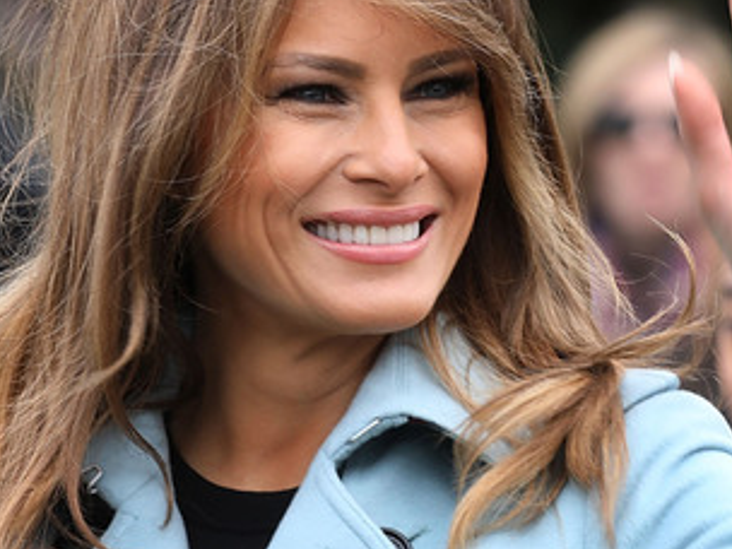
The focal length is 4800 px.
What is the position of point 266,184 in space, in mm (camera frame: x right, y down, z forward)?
(-100, -90, 4804)

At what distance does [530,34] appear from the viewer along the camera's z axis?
510 centimetres

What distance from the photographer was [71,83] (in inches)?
205

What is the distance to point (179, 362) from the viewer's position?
17.2 ft

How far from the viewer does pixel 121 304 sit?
16.8 ft

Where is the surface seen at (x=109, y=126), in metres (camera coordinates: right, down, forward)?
(-0.27, -0.16, 5.04)

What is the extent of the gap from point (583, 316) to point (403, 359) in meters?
0.24

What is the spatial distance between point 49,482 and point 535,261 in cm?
57

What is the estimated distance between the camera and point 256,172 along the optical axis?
4816 millimetres

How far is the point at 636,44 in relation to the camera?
12165mm

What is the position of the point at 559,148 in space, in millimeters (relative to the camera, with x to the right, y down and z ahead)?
(209, -136, 5166)

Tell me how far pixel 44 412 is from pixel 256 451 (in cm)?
23

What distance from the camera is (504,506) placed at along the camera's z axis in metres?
4.61

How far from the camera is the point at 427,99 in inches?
193

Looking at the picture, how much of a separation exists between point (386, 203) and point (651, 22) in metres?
7.67

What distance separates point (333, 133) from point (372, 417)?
288mm

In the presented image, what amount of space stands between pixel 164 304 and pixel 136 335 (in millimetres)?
154

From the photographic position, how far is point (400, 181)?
15.6 feet
